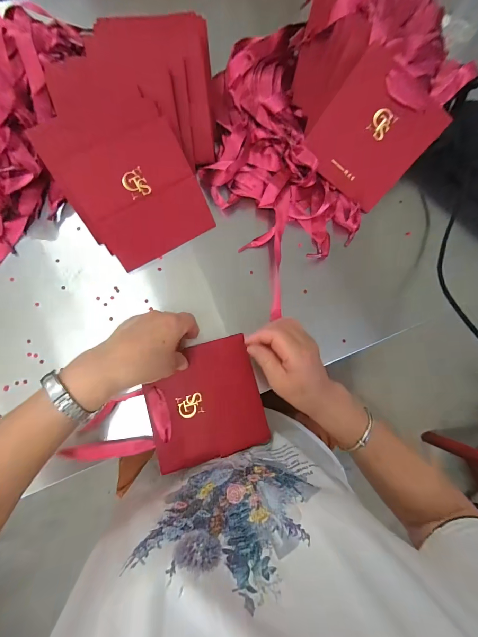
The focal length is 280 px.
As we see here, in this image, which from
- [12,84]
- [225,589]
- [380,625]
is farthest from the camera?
[12,84]

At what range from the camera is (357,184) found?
1.308ft

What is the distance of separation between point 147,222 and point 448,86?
41.1 centimetres

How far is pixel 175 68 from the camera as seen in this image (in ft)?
1.120

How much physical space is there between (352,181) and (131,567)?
0.495 meters

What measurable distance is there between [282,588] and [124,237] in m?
0.379

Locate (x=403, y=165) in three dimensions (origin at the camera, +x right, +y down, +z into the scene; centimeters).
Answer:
(22.7, -21.1, 38.0)

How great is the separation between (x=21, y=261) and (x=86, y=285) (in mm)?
94

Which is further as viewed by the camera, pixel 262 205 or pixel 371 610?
pixel 262 205

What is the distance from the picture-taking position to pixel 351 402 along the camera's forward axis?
320mm

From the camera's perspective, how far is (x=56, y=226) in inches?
14.93

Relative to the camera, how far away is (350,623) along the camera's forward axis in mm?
163

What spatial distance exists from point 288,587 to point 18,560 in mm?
1194

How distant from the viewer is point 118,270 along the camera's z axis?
374mm

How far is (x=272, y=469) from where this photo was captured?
29.0 cm

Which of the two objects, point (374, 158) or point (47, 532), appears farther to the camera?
point (47, 532)

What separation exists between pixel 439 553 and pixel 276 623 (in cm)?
17.8

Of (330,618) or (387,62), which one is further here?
(387,62)

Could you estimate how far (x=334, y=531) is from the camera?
0.684ft

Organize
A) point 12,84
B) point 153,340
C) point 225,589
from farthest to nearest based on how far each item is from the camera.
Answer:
point 12,84 → point 153,340 → point 225,589

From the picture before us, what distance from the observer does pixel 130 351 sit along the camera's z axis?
0.255m

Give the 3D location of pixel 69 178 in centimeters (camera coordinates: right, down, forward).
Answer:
(-19.6, -16.2, 31.9)

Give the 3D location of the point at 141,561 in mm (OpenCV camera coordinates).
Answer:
(-74, 184, 208)
